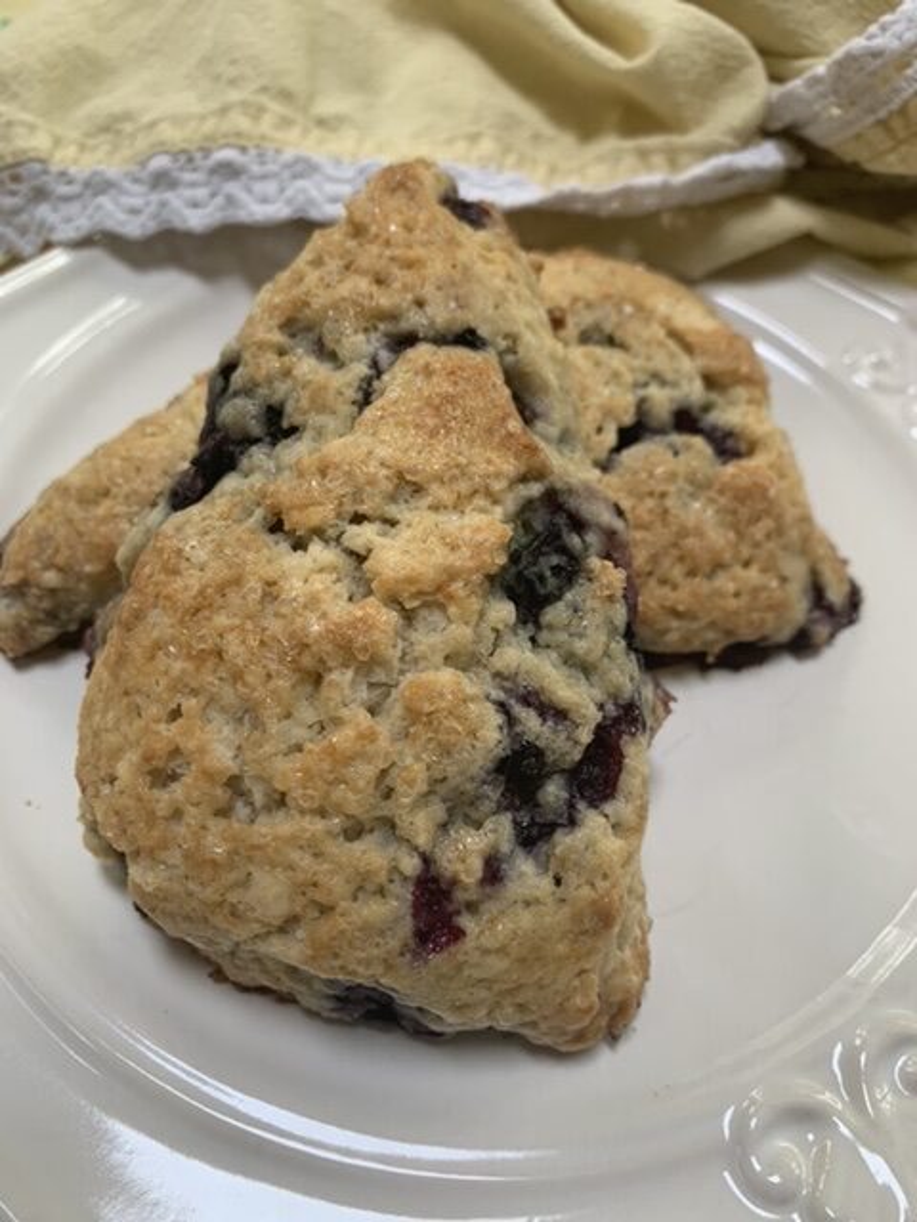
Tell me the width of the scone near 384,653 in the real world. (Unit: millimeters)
67 millimeters

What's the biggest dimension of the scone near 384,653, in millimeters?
105 millimeters

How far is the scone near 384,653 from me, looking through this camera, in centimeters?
24.1 centimeters

